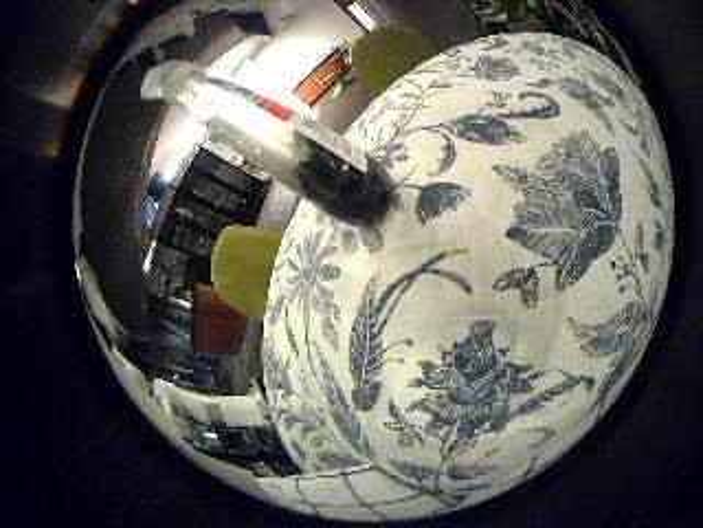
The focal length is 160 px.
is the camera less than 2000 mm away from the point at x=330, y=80 No.
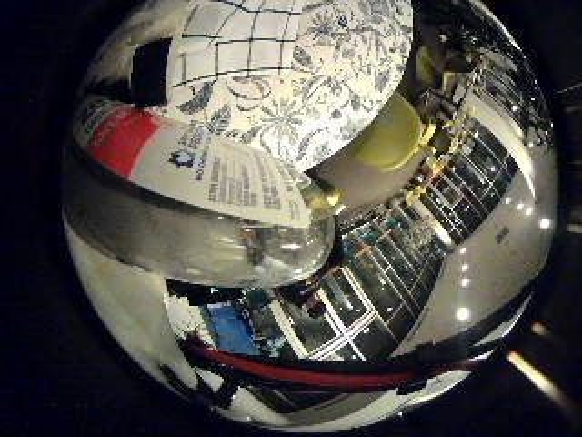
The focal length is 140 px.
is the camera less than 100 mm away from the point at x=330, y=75 No.
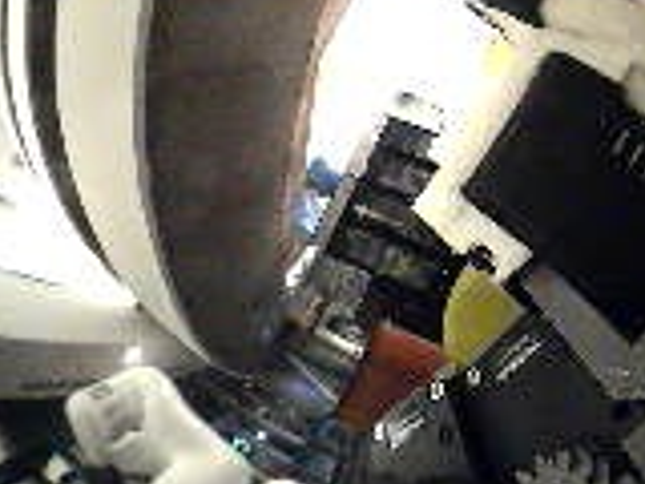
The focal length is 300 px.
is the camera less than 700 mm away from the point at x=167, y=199 No.
